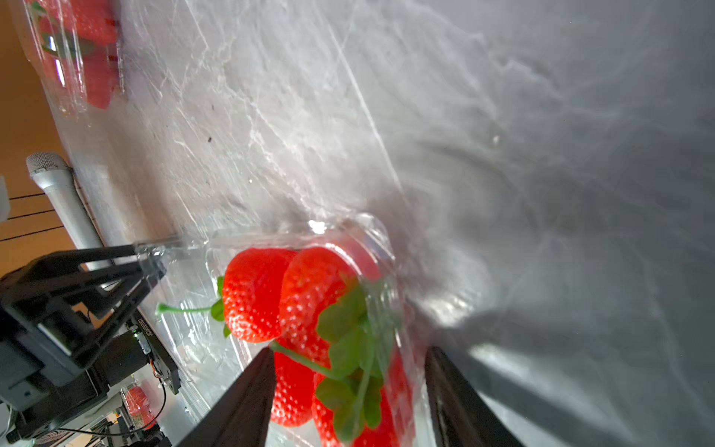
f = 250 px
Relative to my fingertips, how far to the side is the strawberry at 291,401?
Approximately 0.023 m to the left.
